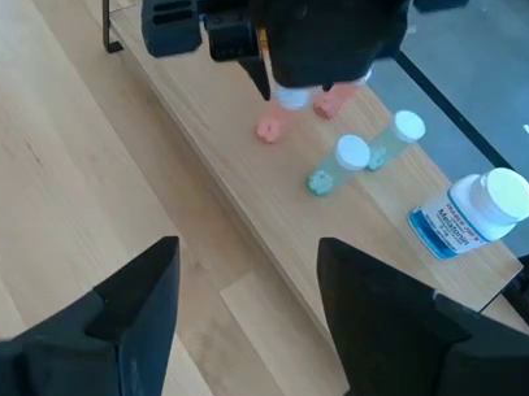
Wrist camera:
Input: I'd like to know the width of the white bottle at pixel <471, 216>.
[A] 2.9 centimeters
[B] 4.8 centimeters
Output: B
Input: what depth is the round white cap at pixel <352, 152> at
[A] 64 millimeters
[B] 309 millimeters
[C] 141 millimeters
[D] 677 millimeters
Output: B
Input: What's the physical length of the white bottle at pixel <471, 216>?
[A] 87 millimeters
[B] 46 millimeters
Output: A
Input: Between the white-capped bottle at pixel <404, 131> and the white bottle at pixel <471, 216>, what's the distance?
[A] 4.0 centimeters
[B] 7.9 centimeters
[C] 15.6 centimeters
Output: B
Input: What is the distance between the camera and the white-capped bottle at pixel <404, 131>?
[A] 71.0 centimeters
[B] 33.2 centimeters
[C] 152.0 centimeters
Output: B
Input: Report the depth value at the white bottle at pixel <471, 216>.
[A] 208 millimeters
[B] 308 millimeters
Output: B
